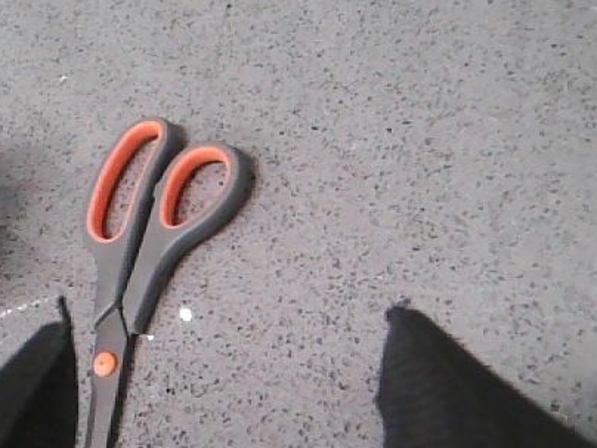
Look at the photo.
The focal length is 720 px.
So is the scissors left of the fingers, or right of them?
Left

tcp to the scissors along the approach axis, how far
188 millimeters

